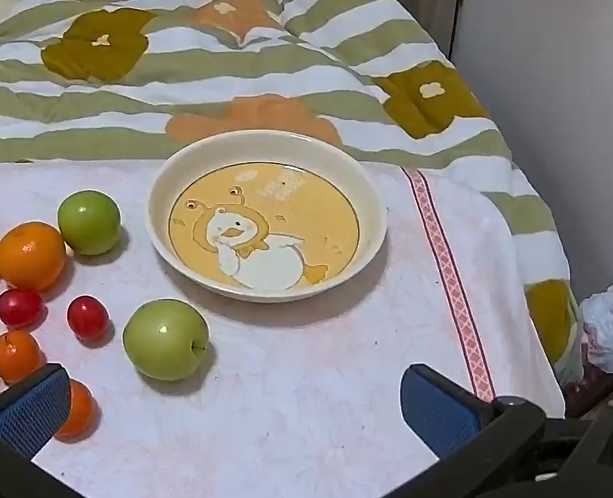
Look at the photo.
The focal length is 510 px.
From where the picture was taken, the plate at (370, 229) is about 42.7 cm away.
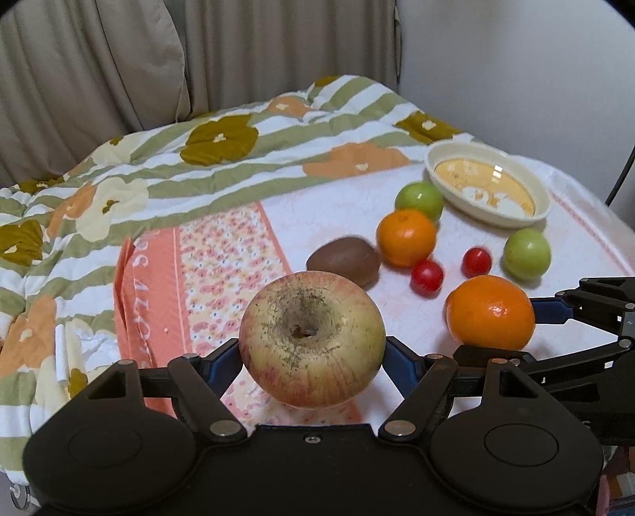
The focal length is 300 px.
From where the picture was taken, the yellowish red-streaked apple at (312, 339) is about 12.3 cm away.
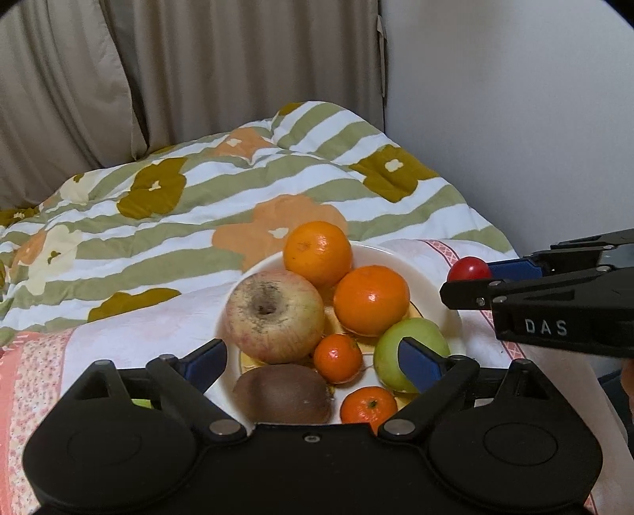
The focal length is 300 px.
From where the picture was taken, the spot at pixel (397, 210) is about 63.4 cm away.
